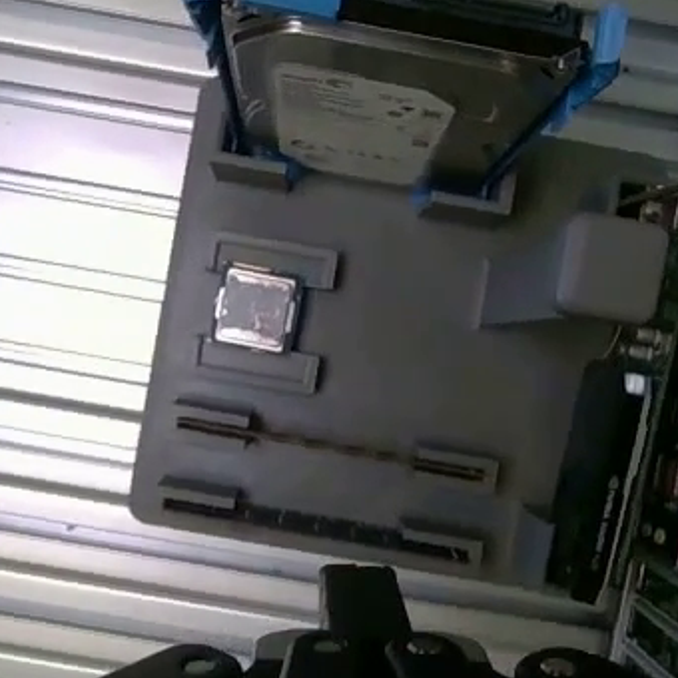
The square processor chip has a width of 36 millimetres.
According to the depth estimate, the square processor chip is 347 millimetres from the camera.
